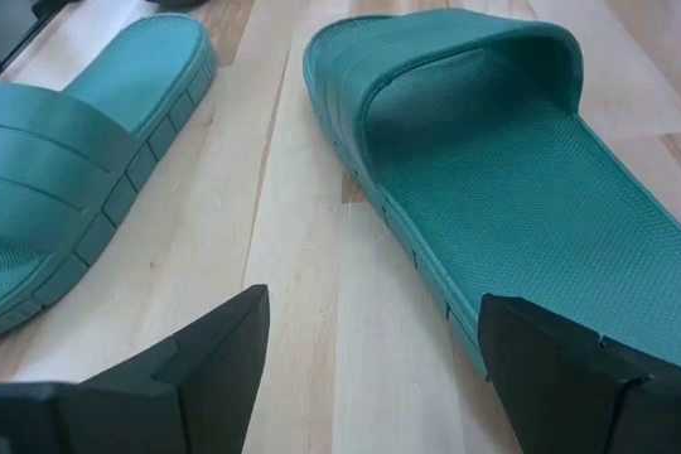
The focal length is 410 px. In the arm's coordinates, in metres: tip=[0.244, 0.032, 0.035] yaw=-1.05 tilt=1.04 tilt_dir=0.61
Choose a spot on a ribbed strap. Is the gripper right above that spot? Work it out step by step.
Ribbed strap: pixel (30, 153)
Going straight down, the gripper lands at: (384, 370)
Error right in the picture ≈ -0.153 m
Error up in the picture ≈ 0.090 m
Picture right, in the arm's axes = (cos(yaw), sin(yaw)) = (cos(-1.05), sin(-1.05)) = (0.498, -0.867)
Picture up, in the arm's axes = (-sin(yaw), cos(yaw)) = (0.867, 0.498)
Move = error right × picture right + error up × picture up = -0.153 × (0.498, -0.867) + 0.090 × (0.867, 0.498) = (0.002, 0.177) m
Goal = tip + move = (0.244, 0.032) + (0.002, 0.177) = (0.246, 0.209) m
Distance to move = √(0.002² + 0.177²) = 0.177 m
Lined up (within 0.02 m)? 0.177 ≥ 0.02, so no
